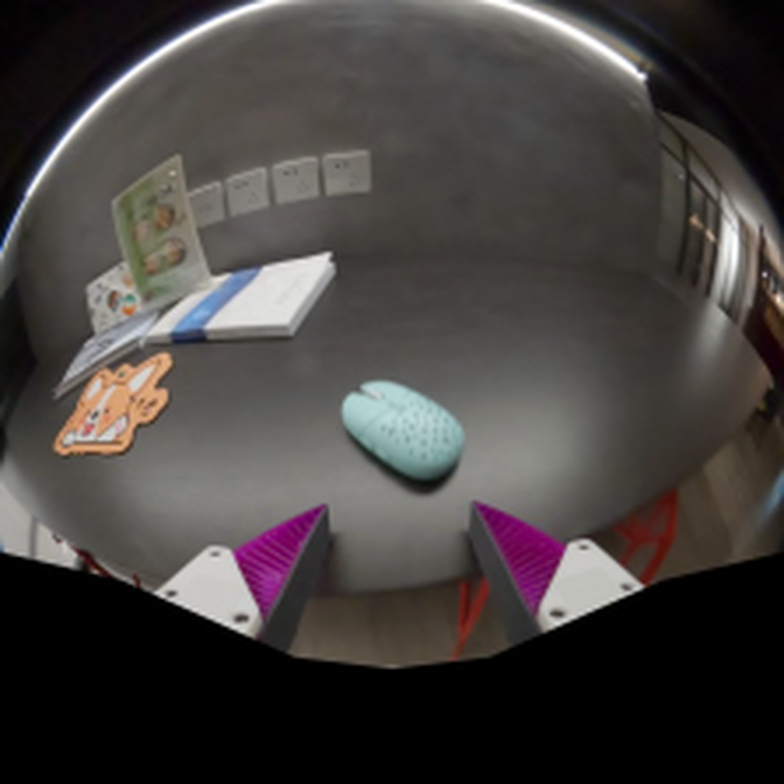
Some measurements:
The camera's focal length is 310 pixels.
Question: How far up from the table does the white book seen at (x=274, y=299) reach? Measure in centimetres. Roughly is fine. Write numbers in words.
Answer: four centimetres

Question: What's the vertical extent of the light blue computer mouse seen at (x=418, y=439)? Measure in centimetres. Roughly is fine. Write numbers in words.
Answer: three centimetres

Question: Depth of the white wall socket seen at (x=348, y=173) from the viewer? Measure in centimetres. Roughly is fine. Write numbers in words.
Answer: forty-eight centimetres

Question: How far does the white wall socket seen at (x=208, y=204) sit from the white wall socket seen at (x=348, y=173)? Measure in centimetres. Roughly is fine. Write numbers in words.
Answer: thirty centimetres

